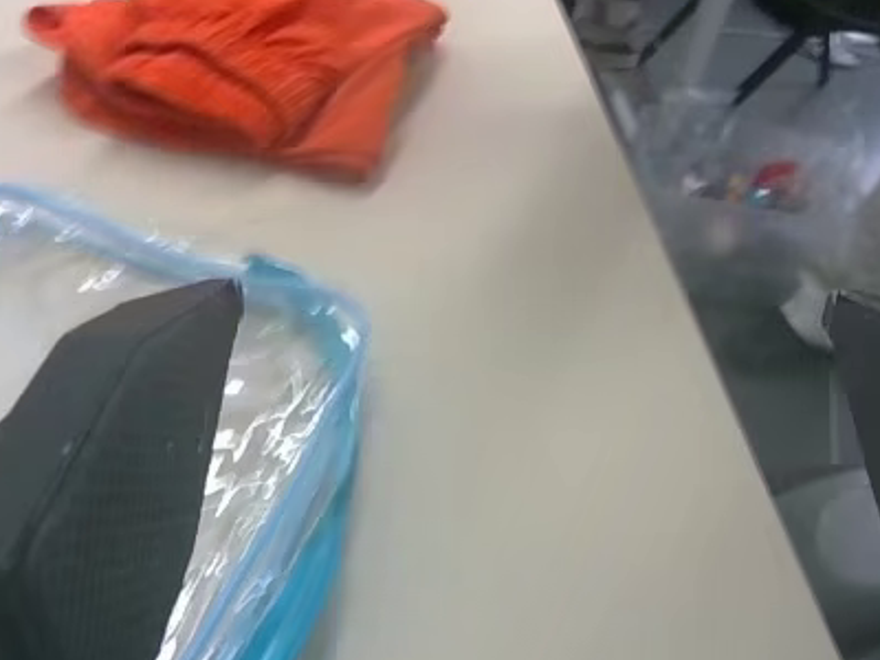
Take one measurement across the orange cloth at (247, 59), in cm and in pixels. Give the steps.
Real size ≈ 21.2 cm
Endpoints: (28, 18), (404, 89)
Size in the image = sqrt((404 - 28)^2 + (89 - 18)^2) = 383 px
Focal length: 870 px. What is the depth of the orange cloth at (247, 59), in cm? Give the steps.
Depth = focal length * real size / size in the image = 870 * 21.2 / 383 = 48.2 cm
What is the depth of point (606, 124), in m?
0.505
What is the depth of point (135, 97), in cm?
43.9
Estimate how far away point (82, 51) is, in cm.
44.5
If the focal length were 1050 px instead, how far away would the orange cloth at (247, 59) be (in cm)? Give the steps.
Depth = focal length * real size / size in the image = 1050 * 21.2 / 383 = 58.1 cm
